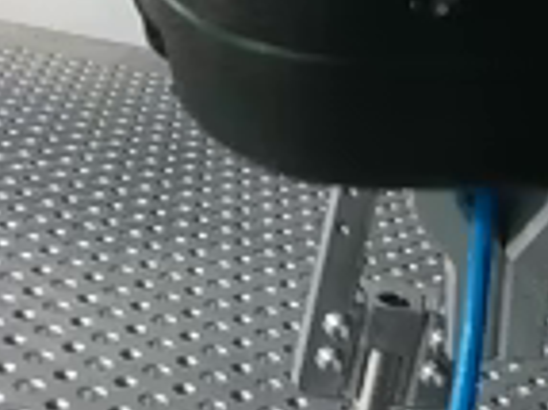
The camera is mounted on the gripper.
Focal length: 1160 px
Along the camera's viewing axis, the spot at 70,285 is 19 inches out.
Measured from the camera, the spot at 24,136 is 25 inches away.
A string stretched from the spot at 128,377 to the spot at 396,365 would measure 9 inches.
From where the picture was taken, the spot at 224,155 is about 26 inches away.
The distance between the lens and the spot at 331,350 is 8 inches.
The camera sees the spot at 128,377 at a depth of 16 inches.
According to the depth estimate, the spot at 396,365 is 8 inches from the camera.
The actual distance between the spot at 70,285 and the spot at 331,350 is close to 11 inches.
